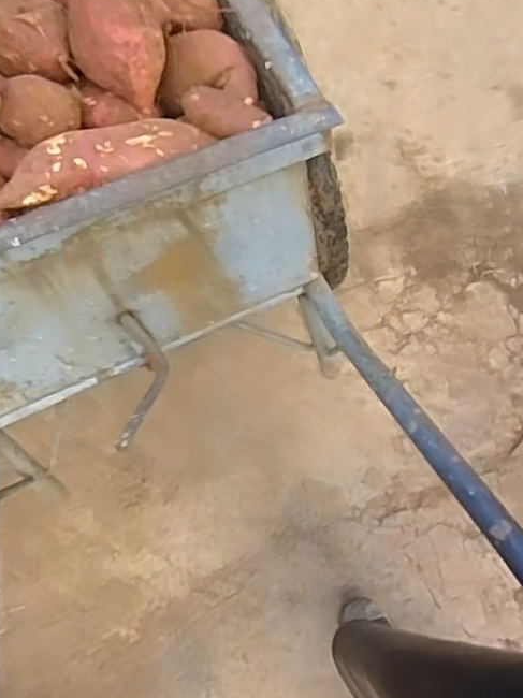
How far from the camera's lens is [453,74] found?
5.516 feet

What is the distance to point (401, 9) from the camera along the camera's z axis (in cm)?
175.9

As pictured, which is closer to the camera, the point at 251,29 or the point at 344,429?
the point at 251,29

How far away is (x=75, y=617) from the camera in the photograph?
1404 millimetres

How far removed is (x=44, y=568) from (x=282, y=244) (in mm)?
868

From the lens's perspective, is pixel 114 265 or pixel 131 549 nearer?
pixel 114 265

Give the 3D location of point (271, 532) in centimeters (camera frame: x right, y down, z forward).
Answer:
(2.6, 36.5, 144.9)

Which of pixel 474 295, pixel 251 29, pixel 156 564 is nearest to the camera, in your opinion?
pixel 251 29

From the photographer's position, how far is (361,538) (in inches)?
56.26

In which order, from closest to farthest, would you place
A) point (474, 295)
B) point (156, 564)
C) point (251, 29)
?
point (251, 29)
point (156, 564)
point (474, 295)

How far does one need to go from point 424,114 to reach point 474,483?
1244 millimetres

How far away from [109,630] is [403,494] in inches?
24.44

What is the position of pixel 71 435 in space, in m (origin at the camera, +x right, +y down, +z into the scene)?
(-0.367, 0.168, 1.457)

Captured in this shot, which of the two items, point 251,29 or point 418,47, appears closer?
point 251,29

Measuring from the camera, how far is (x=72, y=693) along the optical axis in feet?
4.43

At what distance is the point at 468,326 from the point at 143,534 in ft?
2.68

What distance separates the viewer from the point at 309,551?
1428 millimetres

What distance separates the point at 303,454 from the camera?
4.861 feet

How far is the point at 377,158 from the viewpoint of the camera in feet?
5.41

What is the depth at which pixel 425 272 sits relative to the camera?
1596 mm

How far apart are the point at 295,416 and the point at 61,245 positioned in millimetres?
828

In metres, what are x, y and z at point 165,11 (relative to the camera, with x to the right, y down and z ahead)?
(-0.104, -0.377, 0.795)

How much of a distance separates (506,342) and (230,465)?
0.66 metres
